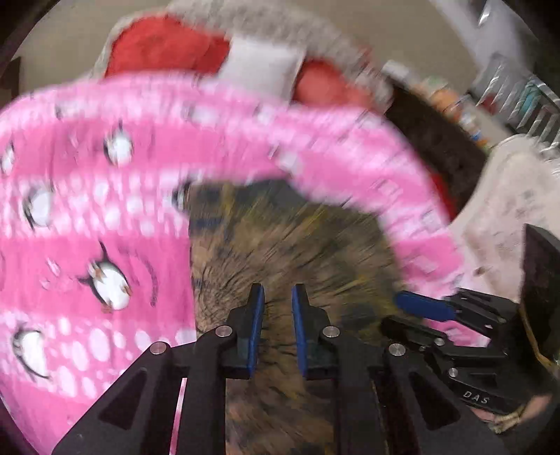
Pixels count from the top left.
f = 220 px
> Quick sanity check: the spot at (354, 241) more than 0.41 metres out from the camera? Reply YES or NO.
NO.
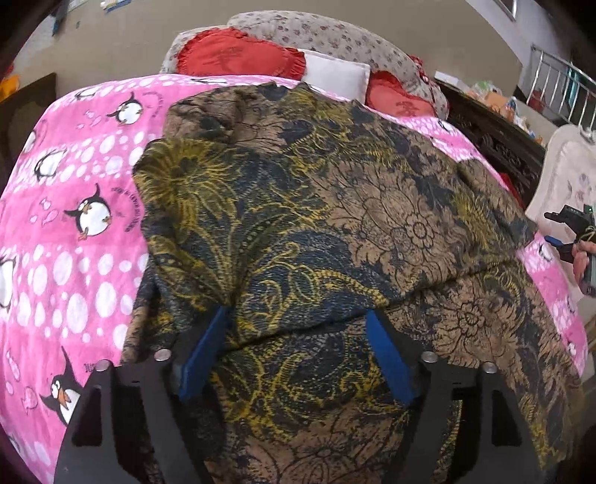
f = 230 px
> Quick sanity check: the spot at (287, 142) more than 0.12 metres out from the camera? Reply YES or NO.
YES.
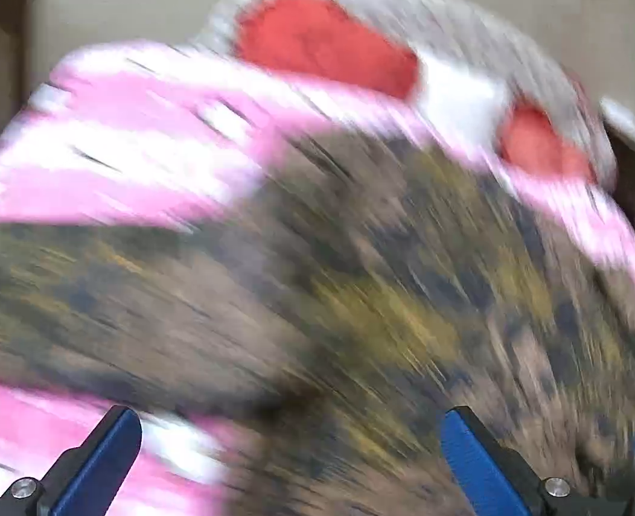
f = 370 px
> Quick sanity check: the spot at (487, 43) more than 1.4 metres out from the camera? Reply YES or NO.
NO.
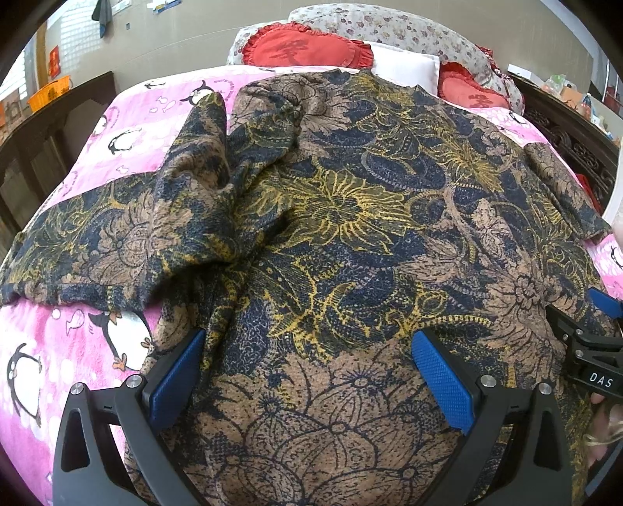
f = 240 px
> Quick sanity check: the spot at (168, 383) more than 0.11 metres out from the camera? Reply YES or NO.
NO.
